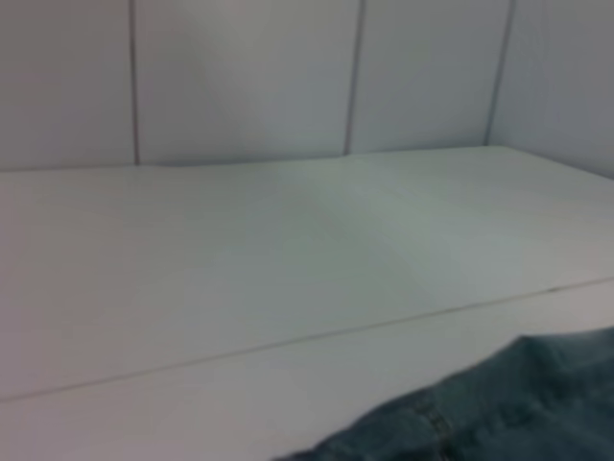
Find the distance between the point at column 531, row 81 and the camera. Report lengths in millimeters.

It's 1224 millimeters away.

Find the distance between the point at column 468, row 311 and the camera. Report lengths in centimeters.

Depth: 56.8 centimeters.

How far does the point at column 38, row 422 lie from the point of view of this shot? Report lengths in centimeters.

It's about 38.5 centimeters away.

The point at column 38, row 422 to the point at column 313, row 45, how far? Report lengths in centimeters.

roughly 80.9 centimeters

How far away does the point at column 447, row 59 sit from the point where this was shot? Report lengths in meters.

It's about 1.186 meters away.

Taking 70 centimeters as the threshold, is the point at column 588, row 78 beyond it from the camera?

Yep.

